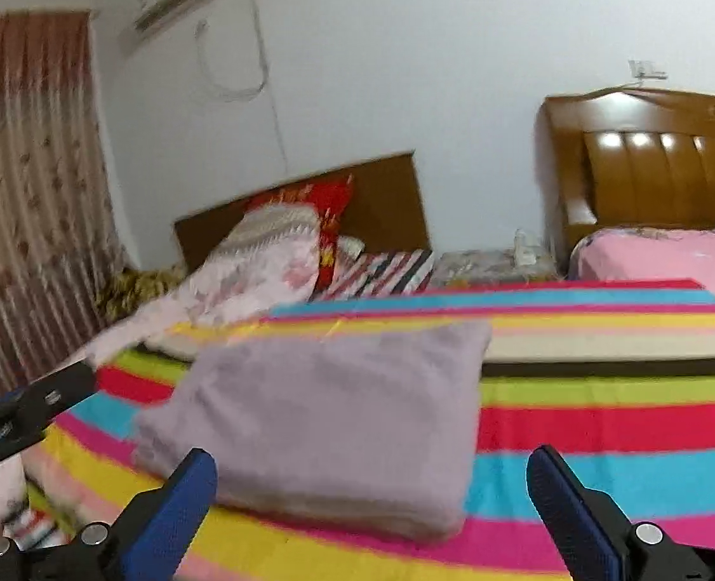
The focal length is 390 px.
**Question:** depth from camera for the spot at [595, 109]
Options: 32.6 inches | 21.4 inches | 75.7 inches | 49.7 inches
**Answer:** 49.7 inches

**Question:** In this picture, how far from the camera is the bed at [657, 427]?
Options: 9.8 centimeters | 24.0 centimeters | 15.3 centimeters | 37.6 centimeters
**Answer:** 24.0 centimeters

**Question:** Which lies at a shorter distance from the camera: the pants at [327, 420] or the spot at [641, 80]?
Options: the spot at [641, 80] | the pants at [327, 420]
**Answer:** the pants at [327, 420]

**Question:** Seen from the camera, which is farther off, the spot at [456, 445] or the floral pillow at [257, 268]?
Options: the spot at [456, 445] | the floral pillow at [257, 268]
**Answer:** the floral pillow at [257, 268]

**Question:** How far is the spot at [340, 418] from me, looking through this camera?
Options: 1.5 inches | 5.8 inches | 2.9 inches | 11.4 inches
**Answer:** 11.4 inches

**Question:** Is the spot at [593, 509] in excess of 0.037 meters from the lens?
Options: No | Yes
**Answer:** Yes

